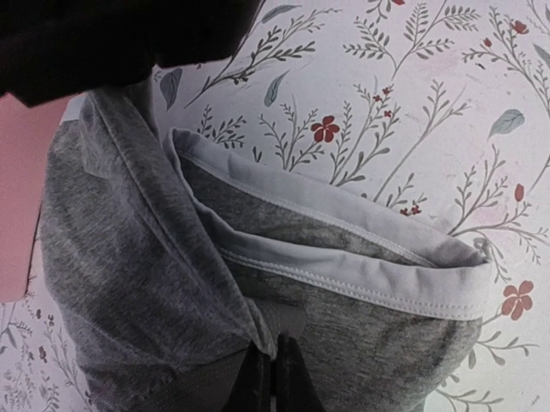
Tell me the distance between the camera and point [408, 245]. I need it in cm. Roughly is fine. Write numbers in words.
Eleven centimetres

Depth-wise, point [37, 203] or point [508, 196]: which comes first?
Point [508, 196]

I need the actual distance from point [408, 245] to point [508, 196], not the on-screen one. I need it in cm. Roughly is fine. Write numbers in words.
Five centimetres

Depth to point [371, 230], please. I need it in cm. Roughly is fine. Write numbers in words.
Twelve centimetres

Pick the farther one: point [31, 173] or point [145, 317].
Point [31, 173]

the depth at point [59, 345] in cm? Roughly is fine. Write numbers in words.
Eighteen centimetres

Estimate, in the real 3D scene, the distance from point [371, 230] to point [59, 345]. I need it in cm. Roughly is fine. Write numbers in words.
Twenty-five centimetres

